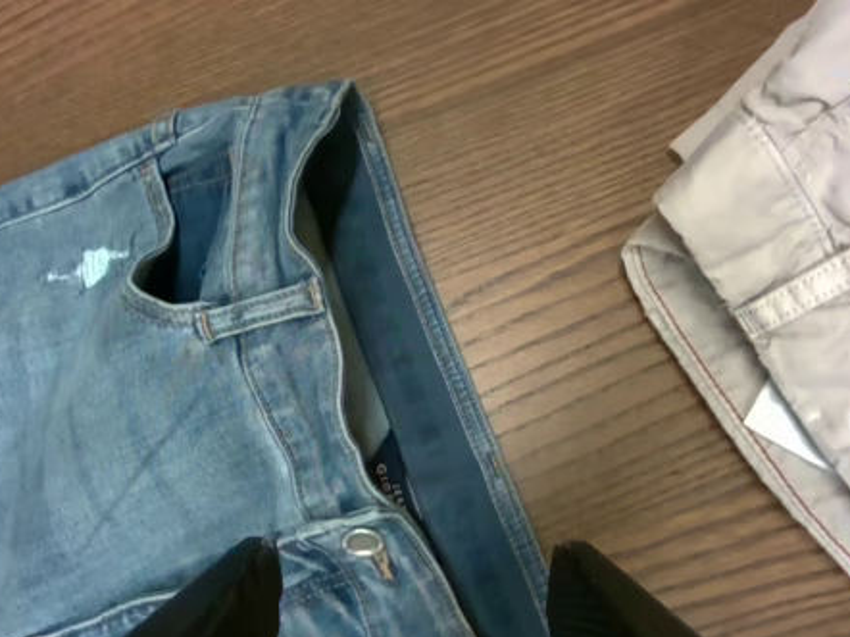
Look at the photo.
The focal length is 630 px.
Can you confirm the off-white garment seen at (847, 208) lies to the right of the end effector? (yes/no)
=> yes
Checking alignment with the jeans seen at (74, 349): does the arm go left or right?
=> left
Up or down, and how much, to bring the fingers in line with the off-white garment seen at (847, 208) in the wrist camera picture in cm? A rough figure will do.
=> 3 up
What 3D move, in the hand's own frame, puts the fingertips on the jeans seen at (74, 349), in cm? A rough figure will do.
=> 16 left, 5 down, 19 forward
